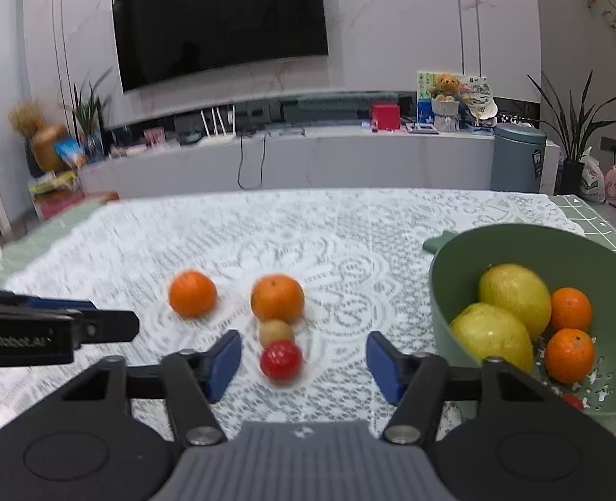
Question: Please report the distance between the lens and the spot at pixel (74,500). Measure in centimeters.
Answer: About 3.1 cm from the camera.

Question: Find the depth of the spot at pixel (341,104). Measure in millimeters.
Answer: Around 1720 mm.

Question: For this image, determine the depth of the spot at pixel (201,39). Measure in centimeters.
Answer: Roughly 148.5 cm.

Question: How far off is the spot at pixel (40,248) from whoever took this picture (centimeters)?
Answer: The camera is 50.7 cm from the spot at pixel (40,248).

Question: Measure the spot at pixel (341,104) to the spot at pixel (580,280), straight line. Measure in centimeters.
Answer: Approximately 170.3 cm.

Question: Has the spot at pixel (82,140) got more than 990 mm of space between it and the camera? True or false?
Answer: True.

